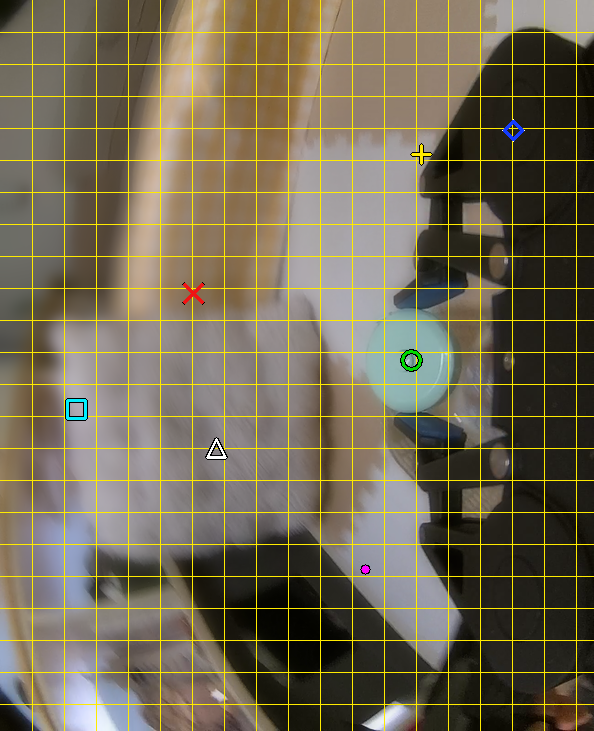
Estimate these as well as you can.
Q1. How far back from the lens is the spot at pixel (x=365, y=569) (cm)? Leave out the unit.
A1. 44.5

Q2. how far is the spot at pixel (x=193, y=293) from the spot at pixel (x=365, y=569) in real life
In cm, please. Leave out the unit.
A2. 48.1

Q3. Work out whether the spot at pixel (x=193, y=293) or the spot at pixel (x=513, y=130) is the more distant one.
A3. spot at pixel (x=193, y=293)

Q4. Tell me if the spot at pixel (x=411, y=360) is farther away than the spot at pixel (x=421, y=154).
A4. No

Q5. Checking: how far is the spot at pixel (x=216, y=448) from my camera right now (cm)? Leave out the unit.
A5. 39.4

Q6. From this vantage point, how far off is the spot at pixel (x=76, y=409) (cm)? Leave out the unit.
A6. 35.2

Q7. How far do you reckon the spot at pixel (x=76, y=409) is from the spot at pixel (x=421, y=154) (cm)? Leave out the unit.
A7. 49.9

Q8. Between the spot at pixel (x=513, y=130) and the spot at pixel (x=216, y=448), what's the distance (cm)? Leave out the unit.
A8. 41.3

